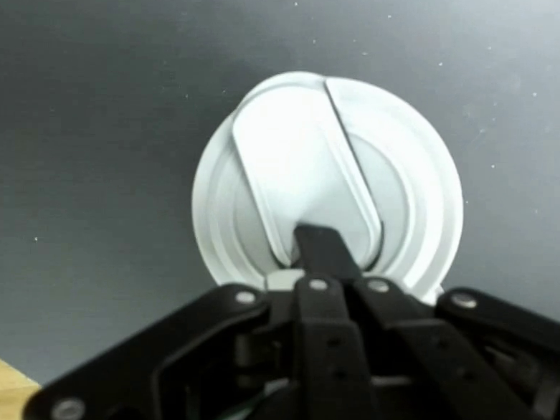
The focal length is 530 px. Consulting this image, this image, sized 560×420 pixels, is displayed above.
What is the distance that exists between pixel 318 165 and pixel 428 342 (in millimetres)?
92

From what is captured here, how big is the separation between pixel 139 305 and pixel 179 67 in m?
0.207

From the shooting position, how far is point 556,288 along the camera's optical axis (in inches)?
17.40

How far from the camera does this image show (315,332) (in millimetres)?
103

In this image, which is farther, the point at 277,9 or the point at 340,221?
the point at 277,9

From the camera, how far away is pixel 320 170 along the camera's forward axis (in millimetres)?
184

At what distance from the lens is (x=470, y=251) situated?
0.433m

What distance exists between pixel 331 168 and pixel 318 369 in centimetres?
10.2

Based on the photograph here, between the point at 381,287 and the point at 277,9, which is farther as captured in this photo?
the point at 277,9

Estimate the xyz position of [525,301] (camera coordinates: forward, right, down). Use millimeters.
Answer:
(446, 195, 73)

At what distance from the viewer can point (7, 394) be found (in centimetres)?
135.2

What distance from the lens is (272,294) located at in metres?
0.132

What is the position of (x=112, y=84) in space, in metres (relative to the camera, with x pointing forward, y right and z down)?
(0.397, -0.130, -0.098)

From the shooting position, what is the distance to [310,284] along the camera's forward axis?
13.0cm

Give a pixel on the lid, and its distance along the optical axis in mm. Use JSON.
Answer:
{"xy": [409, 160], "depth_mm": 193}

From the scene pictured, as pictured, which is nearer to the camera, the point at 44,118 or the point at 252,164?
the point at 252,164

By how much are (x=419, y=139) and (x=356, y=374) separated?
12.0 centimetres

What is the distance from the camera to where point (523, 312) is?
0.400ft
